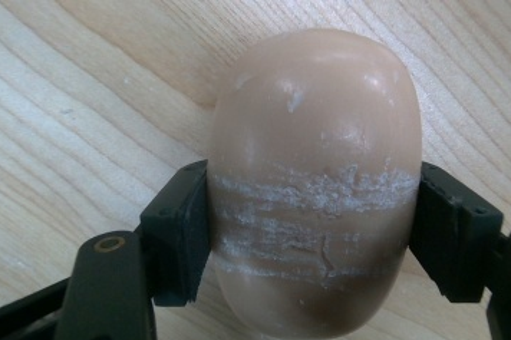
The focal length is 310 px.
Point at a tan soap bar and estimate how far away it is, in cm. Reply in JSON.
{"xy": [316, 165], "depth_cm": 6.2}
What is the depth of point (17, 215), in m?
0.11
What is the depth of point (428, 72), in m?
0.10
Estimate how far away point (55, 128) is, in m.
0.10
